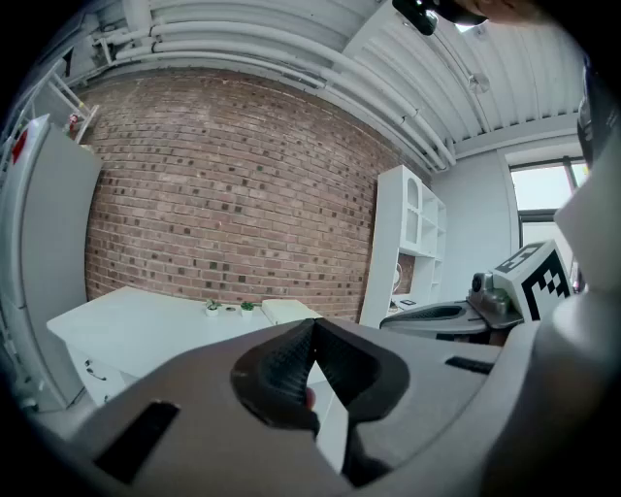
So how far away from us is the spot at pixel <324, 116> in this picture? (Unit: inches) ~41.5 inches
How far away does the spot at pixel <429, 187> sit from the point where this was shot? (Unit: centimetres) ~177.1 centimetres
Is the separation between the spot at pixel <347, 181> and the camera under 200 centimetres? yep
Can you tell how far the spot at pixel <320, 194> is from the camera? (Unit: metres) ~1.056 metres
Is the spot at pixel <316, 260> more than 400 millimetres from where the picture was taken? yep
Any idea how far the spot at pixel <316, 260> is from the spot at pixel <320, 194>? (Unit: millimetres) ~490 millimetres
